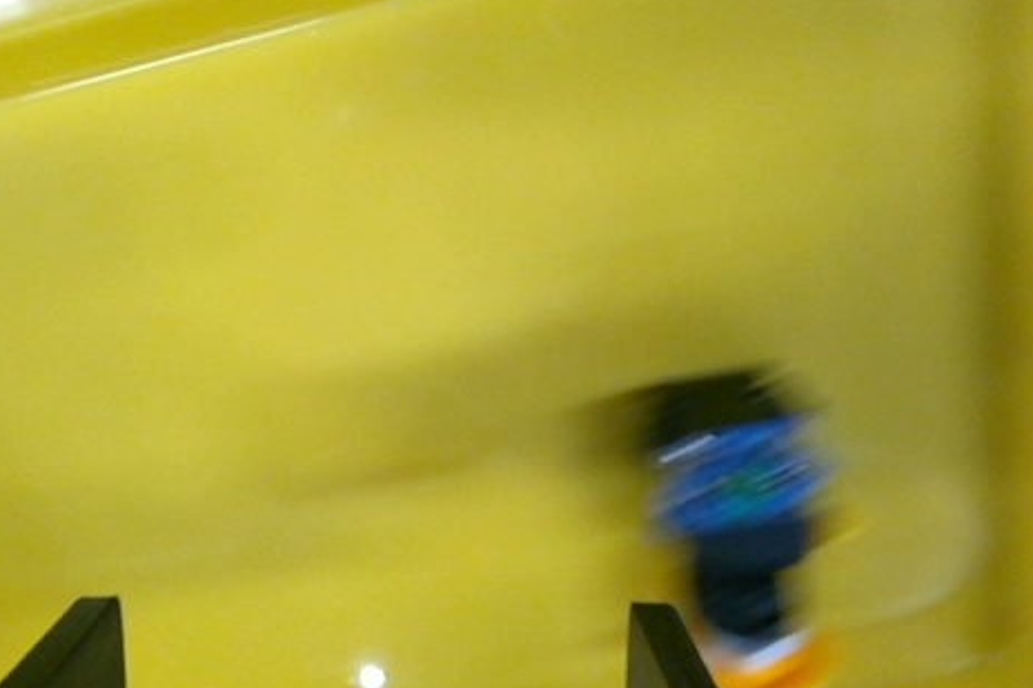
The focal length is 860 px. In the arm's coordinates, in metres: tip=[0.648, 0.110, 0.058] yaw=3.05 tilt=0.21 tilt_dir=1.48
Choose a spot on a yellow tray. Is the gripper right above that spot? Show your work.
Yellow tray: at (217, 261)
Going straight down, the gripper lands at: (397, 464)
Offset right in the picture ≈ -0.040 m
Offset up in the picture ≈ 0.056 m
Picture right, in the arm's axes = (cos(yaw), sin(yaw)) = (cos(3.05), sin(3.05)) = (-0.996, 0.091)
Picture up, in the arm's axes = (-sin(yaw), cos(yaw)) = (-0.091, -0.996)
Move = offset right · picture right + offset up · picture up = -0.040 · (-0.996, 0.091) + 0.056 · (-0.091, -0.996) = (0.035, -0.059) m
New position = tip + move = (0.648, 0.110) + (0.035, -0.059) = (0.683, 0.051) m
Length of the move = √(0.035² + (-0.059)²) = 0.069 m
Lined up (within 0.02 m)? 0.069 ≥ 0.02, so no
